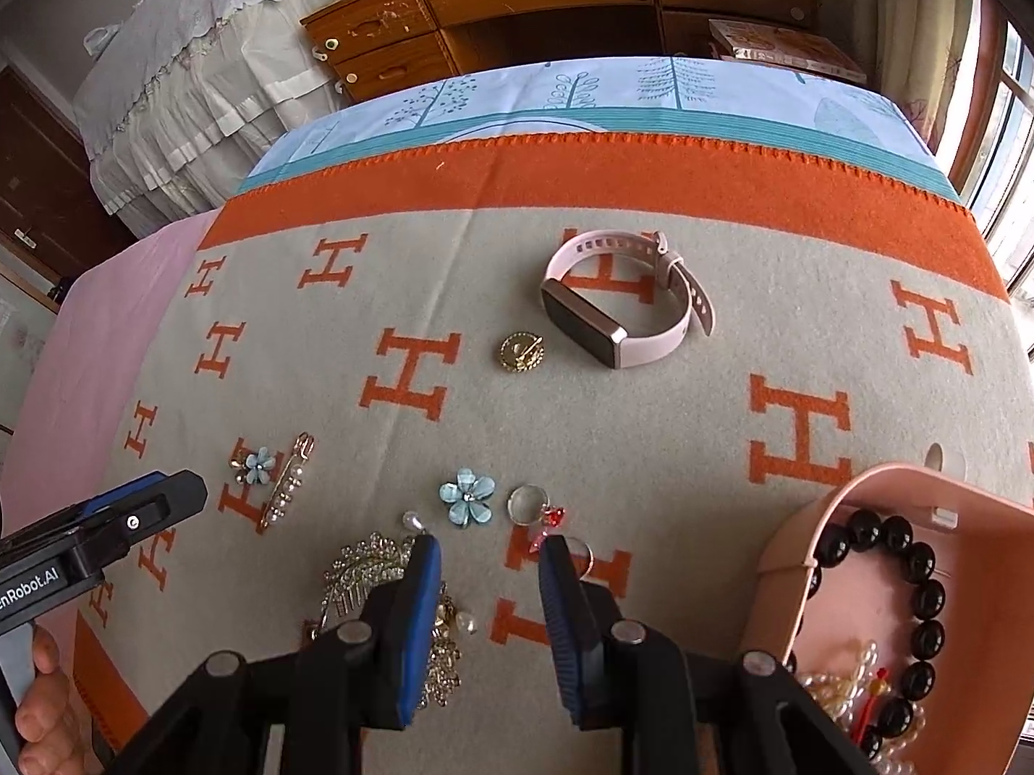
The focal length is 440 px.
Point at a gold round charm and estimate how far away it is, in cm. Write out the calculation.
Position in the image: (521, 354)
Endpoints: (498, 351), (544, 351)
Apparent span = 544 - 498 = 46 px
Actual span ~ 2.0 cm
Depth = focal length * actual span / apparent span = 440 * 2.0 / 46 = 19.1 cm
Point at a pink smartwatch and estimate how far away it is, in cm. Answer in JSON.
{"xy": [621, 350], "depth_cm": 15.7}
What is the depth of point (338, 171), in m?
0.31
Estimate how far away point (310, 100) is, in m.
0.93
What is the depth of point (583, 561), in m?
0.15
